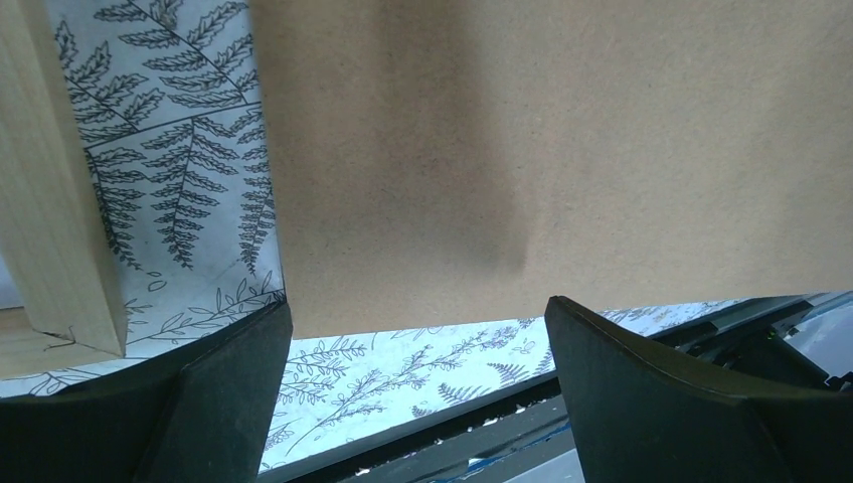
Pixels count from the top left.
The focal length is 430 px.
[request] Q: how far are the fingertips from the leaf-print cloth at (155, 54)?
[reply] 10.0cm
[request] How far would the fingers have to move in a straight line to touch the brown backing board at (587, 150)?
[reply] 7.9cm
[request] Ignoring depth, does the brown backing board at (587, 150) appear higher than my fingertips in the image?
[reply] yes
